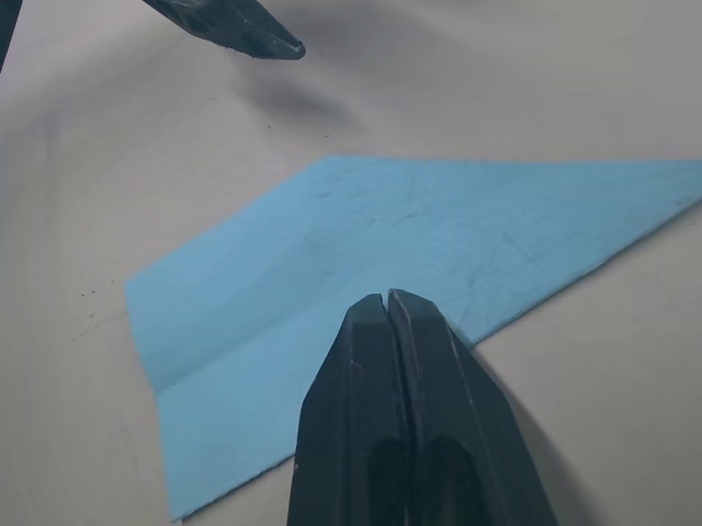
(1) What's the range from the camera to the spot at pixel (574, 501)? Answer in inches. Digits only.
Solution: 2.9
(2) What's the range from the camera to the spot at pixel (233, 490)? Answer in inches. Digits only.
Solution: 3.6
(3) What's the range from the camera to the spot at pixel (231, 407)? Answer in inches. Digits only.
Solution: 4.0
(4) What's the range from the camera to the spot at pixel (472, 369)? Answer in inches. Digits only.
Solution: 2.7
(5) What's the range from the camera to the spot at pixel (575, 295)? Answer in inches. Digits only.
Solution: 3.6
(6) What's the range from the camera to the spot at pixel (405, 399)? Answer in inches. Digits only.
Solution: 2.6
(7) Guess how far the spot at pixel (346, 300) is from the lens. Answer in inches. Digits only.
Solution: 4.2
